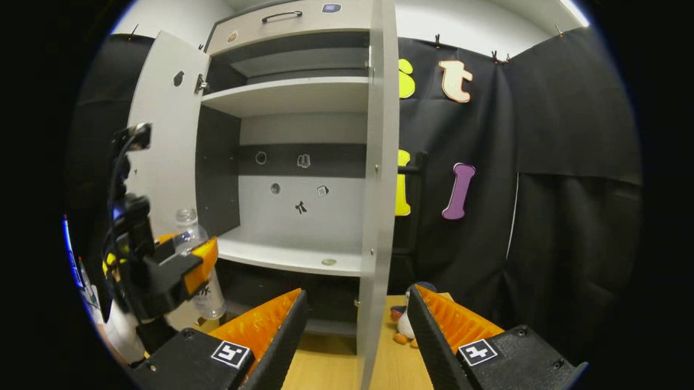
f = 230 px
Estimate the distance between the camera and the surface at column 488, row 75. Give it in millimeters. 860
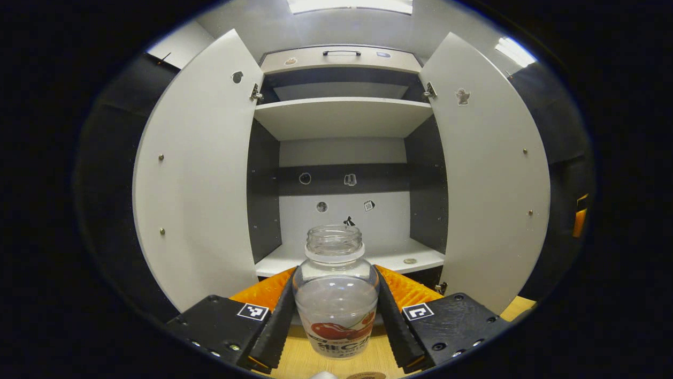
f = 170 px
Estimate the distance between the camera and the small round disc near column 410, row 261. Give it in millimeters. 369
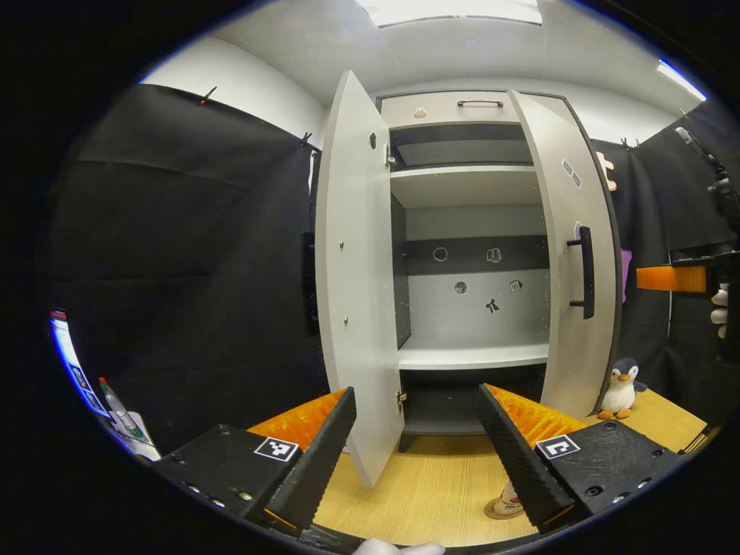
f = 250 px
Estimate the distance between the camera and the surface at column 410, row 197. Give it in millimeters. 608
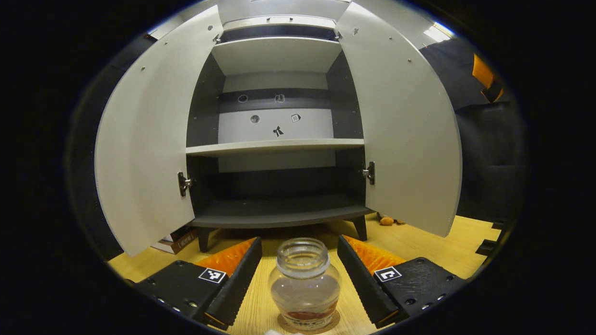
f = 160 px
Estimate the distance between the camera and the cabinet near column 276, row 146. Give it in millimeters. 331
